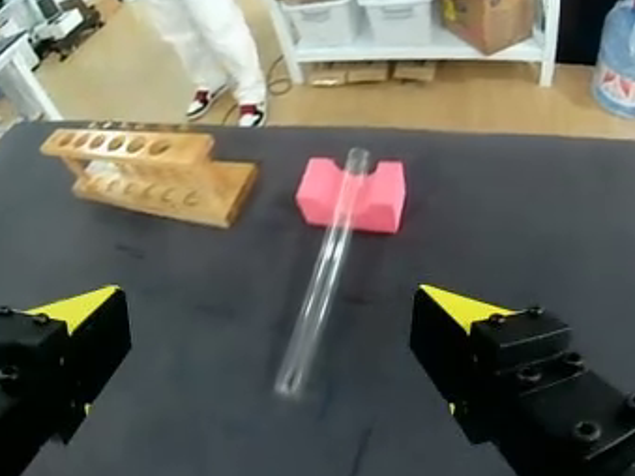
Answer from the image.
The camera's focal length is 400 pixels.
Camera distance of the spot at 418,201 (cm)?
roughly 32.9 cm
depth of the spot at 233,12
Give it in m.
roughly 1.321 m
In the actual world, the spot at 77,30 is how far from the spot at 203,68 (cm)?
roughly 255.1 cm
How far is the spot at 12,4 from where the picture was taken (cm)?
roughly 264.6 cm
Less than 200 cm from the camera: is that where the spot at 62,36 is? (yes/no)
no
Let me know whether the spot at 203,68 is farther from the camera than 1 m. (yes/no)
yes
